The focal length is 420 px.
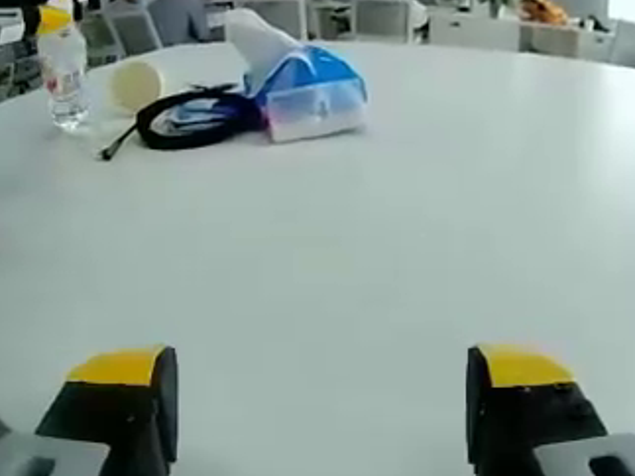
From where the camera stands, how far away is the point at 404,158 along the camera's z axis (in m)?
0.353

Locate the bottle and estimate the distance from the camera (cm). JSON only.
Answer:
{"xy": [61, 73], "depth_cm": 36.5}

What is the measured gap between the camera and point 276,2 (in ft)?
8.253

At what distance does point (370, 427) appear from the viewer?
0.141 meters

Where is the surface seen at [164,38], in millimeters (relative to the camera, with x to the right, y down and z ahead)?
(-1063, -1342, 2480)

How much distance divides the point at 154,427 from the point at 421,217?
0.221m

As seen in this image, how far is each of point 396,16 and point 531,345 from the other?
3.172 metres

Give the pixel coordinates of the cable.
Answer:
(185, 117)

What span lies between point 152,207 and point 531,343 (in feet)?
0.844

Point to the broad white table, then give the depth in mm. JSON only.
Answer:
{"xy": [490, 217], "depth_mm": 262}

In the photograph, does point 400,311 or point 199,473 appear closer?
point 199,473

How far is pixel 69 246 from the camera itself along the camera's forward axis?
0.789ft

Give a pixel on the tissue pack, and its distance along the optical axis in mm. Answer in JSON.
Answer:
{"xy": [307, 97], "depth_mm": 380}

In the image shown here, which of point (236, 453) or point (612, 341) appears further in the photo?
point (612, 341)

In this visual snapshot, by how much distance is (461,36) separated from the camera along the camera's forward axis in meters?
3.054

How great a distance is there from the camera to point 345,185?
0.309m

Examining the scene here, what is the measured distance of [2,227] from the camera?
259 mm

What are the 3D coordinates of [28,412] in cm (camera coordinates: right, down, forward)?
(-11.9, 8.0, 13.4)

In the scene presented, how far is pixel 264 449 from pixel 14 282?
0.184 metres

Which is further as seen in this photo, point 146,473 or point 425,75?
point 425,75

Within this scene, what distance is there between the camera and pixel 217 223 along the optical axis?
0.267 metres
